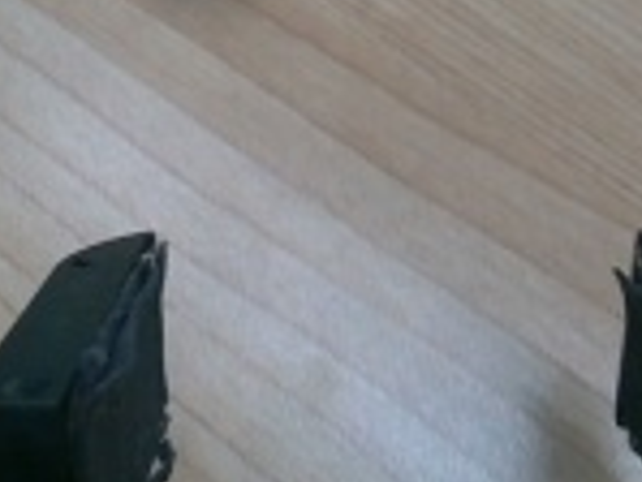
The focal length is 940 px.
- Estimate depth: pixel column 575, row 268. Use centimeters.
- Pixel column 575, row 268 sits about 13.2 centimeters away.
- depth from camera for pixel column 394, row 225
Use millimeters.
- The camera is 135 millimeters from pixel column 394, row 225.
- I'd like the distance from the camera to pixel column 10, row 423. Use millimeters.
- I'd estimate 67 millimeters.
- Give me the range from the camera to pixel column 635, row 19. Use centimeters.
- Approximately 15.0 centimeters.
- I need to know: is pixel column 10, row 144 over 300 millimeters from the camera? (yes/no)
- No.
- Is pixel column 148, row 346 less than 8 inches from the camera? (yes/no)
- Yes.
